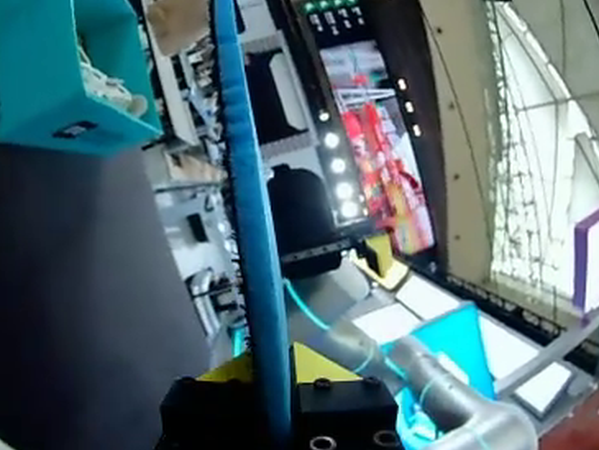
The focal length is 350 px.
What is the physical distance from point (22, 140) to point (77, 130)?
8.5cm

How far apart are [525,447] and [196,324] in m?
0.873

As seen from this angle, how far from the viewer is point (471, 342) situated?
4.583 ft

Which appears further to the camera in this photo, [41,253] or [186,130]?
[186,130]

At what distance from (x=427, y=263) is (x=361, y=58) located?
14.136 feet

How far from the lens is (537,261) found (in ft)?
15.187

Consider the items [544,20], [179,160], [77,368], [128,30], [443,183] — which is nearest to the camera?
[77,368]

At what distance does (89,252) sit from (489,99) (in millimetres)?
6584

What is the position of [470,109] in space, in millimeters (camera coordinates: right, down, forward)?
(3138, -2067, 5541)

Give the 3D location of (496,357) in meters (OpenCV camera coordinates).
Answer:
(2.046, 1.373, 2.995)

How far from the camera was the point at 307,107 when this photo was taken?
6.613 meters

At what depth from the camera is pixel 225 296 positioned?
339.1 centimetres

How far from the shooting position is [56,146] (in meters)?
0.410

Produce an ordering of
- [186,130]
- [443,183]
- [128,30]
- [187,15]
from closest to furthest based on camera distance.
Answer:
[128,30] → [187,15] → [186,130] → [443,183]

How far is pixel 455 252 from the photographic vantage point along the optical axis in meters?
6.155

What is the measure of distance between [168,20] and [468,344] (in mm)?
2417

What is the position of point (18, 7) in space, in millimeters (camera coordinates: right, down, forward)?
(-334, -260, 250)

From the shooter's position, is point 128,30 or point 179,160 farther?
point 179,160

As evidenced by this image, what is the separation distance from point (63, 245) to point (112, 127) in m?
0.190

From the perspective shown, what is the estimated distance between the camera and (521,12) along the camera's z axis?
164.44 inches

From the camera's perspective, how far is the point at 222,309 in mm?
3363

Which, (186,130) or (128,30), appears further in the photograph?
(186,130)

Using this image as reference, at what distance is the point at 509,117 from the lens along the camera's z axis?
5013 mm
